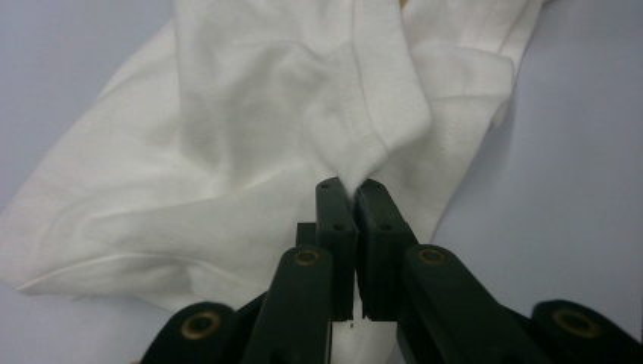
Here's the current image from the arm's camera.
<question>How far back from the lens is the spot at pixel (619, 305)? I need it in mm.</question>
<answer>107 millimeters</answer>
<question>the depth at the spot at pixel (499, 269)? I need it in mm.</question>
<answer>117 millimeters</answer>
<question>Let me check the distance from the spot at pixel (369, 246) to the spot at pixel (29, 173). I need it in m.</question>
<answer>0.199 meters</answer>
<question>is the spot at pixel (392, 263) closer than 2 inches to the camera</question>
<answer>no</answer>
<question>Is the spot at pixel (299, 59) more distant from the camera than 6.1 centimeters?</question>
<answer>yes</answer>
